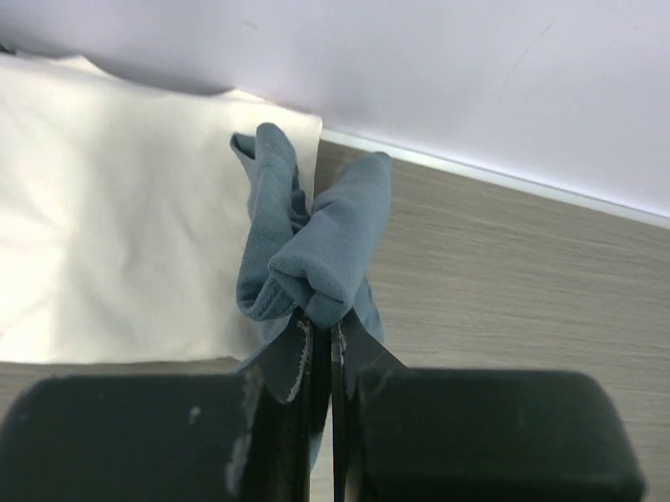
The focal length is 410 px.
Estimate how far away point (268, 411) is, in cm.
3.9
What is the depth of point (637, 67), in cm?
24.4
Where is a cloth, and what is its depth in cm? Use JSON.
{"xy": [124, 185], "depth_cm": 31.8}
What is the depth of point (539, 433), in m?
0.031
